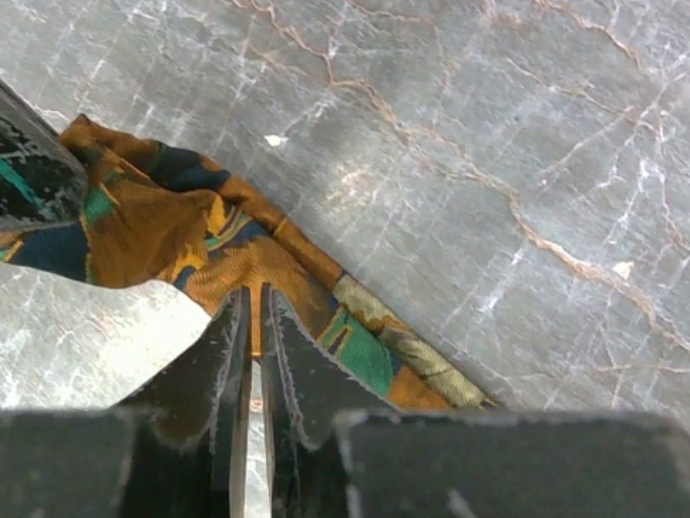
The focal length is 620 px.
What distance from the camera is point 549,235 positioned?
18.0cm

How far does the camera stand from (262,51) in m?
0.19

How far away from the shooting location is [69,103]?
20.4cm

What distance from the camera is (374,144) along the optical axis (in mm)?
188

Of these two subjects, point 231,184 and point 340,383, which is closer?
point 340,383

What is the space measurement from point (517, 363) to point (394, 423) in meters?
0.15

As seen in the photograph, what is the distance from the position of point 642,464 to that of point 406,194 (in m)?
0.15

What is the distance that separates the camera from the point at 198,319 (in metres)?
0.19

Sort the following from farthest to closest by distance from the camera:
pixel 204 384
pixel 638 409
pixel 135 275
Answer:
1. pixel 638 409
2. pixel 135 275
3. pixel 204 384

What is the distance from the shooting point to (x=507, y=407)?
0.591ft

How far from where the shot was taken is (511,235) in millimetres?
181

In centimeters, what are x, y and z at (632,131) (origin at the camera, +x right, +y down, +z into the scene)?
(7.7, -3.5, 17.8)

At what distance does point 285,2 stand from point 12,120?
0.12 m

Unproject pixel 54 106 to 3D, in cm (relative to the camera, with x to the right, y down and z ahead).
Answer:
(-10.3, -5.5, 20.5)

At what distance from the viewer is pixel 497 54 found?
0.18 m

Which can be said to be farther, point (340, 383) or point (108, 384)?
point (108, 384)

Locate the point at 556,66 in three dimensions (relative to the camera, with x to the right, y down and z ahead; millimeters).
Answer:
(59, -55, 181)

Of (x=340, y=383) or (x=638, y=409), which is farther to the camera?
(x=638, y=409)

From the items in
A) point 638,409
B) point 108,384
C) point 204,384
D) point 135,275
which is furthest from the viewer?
point 108,384

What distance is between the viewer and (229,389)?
86 mm

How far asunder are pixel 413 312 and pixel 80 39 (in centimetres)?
14.8

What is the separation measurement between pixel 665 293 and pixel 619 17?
77mm

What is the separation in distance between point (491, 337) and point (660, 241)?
51 mm
